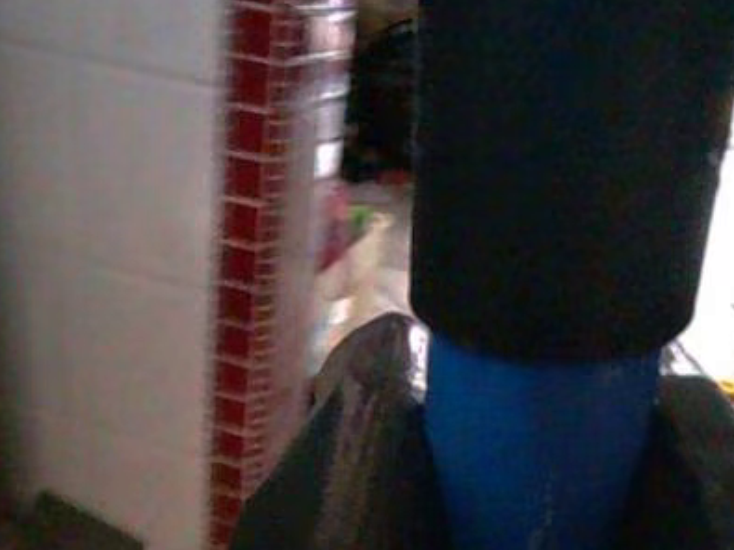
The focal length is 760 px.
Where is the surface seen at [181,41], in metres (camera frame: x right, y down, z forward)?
(-0.173, -0.219, 0.737)

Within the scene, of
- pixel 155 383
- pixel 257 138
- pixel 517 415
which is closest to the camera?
pixel 517 415

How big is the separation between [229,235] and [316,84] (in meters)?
0.18

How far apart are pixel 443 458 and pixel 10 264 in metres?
0.94

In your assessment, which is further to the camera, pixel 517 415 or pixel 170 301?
pixel 170 301

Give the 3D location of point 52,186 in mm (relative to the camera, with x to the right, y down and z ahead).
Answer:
(-338, -95, 854)

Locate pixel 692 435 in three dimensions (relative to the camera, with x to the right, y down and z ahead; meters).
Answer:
(0.029, 0.014, 0.065)

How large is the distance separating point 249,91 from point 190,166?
0.11m

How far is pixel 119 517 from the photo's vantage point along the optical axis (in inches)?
39.01

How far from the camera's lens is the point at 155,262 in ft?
2.74

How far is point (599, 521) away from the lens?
0.218 ft

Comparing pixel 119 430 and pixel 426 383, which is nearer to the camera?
pixel 426 383

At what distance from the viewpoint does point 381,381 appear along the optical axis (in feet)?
0.23

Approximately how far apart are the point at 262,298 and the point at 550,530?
2.450 ft

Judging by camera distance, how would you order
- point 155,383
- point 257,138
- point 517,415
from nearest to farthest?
point 517,415
point 257,138
point 155,383

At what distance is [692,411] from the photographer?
6.8cm

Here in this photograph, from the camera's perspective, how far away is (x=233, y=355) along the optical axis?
2.738ft

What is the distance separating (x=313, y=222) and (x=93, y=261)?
245mm

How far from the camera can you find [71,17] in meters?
0.77

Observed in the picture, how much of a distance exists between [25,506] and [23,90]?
529 millimetres

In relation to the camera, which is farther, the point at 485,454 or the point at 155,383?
the point at 155,383

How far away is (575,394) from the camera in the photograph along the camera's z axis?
0.06m

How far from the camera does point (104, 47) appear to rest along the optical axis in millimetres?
770
